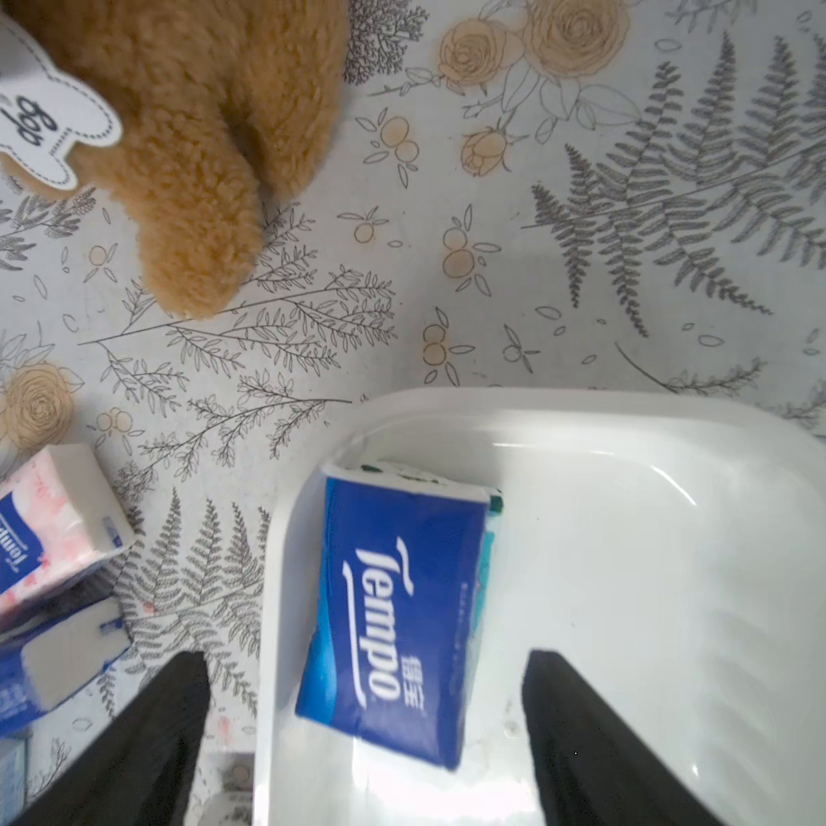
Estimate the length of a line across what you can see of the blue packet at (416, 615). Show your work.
True span ~ 4.7 cm
Edges: (318, 599), (479, 626)
Apparent span = sqrt((479 - 318)**2 + (626 - 599)**2) = 163 px
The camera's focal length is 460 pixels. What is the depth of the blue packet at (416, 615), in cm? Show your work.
Distance from the camera = focal length * true span / apparent span = 460 * 4.7 / 163 = 13.3 cm
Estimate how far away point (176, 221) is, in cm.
16.5
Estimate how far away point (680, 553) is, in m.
0.18
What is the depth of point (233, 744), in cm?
21.0
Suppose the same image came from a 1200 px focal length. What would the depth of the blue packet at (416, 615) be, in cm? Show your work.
Distance from the camera = focal length * true span / apparent span = 1200 * 4.7 / 163 = 34.6 cm
